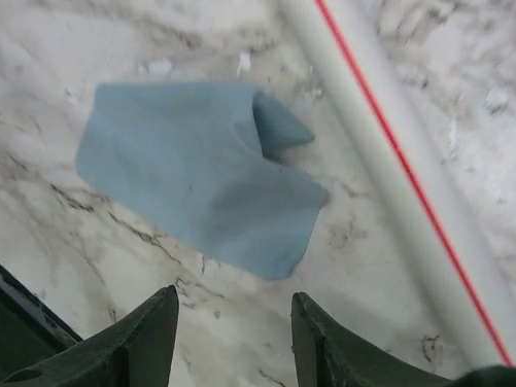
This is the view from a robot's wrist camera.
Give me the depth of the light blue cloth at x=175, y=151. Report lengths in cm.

About 19.4 cm.

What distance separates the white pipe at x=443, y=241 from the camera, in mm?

About 137 mm.

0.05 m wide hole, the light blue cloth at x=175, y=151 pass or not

No.

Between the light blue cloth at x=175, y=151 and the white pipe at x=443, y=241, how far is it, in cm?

About 12.5 cm.

